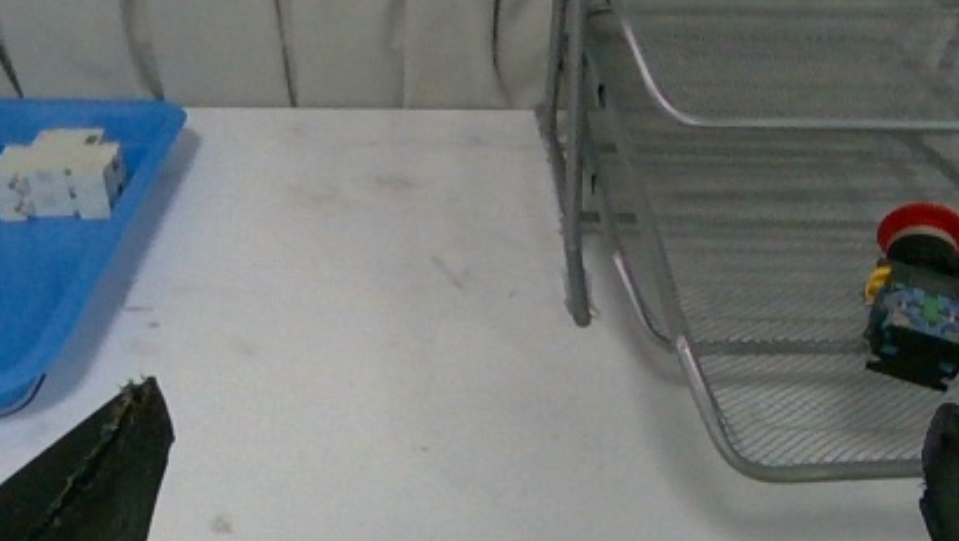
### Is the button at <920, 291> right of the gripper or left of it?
Right.

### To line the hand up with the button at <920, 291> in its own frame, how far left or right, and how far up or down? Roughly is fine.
Right 19 cm and down 15 cm.

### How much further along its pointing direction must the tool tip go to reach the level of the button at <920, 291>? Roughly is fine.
23 cm.

